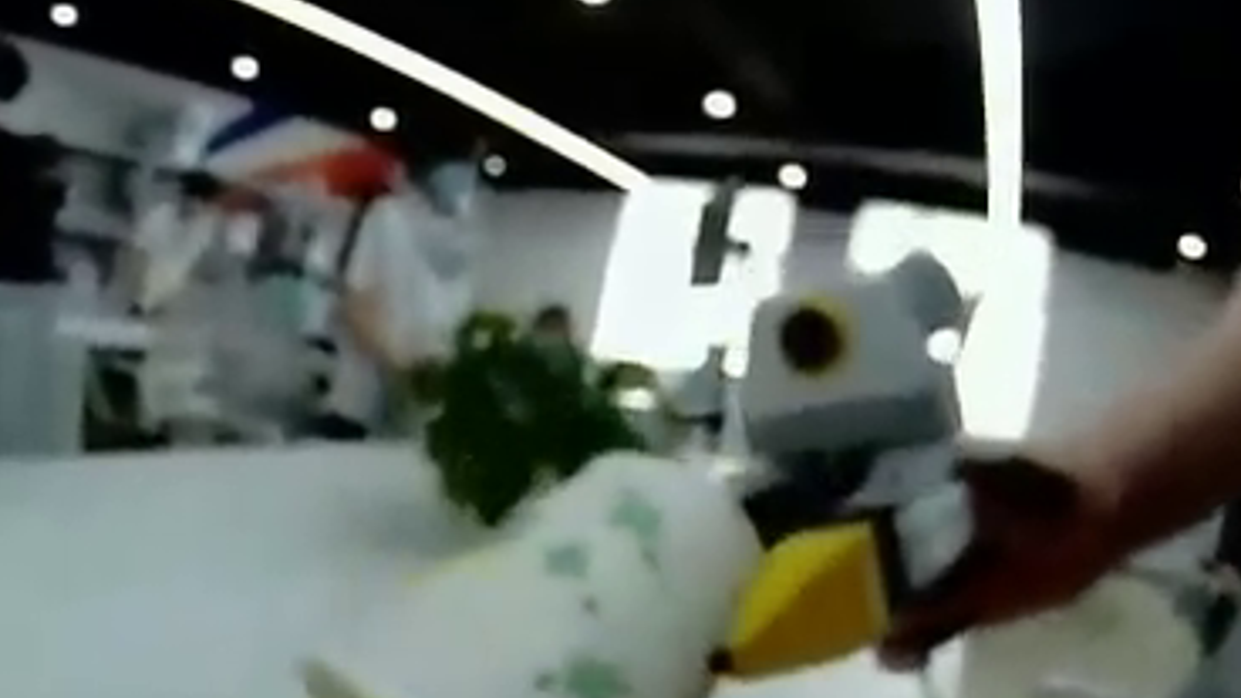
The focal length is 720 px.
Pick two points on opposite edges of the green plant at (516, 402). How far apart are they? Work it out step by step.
True size ≈ 24.0 cm
Opposite edges: (427, 448), (595, 362)
Apparent size = √((595 − 427)² + (448 − 362)²) = 189 px
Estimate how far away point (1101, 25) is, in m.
2.436
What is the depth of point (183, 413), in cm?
218.8
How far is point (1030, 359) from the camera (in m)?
4.609
